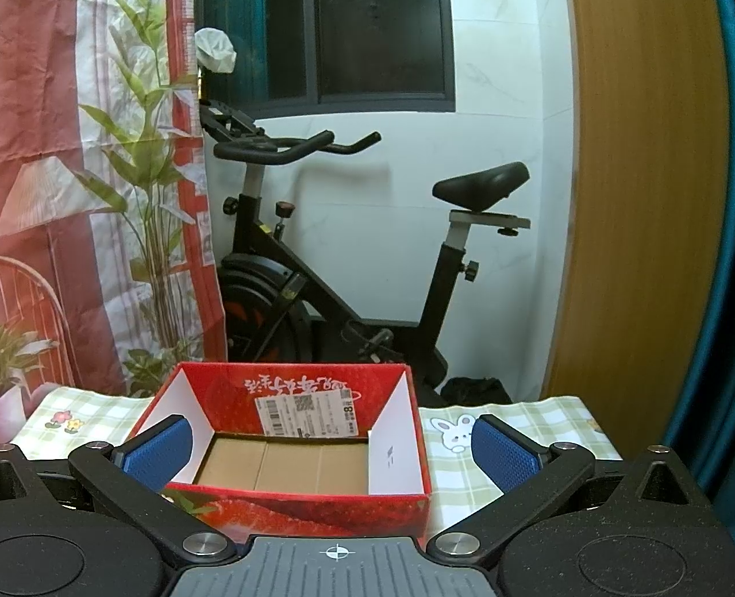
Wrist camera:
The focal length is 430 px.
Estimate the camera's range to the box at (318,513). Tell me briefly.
The distance between the lens and the box at (318,513) is 33.4 cm.
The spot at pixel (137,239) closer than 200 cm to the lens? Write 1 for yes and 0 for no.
1
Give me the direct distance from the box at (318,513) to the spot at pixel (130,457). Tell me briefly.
The distance from the box at (318,513) to the spot at pixel (130,457) is 28.9 cm.
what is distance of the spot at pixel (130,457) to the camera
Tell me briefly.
The z-distance from the camera to the spot at pixel (130,457) is 8.6 cm.
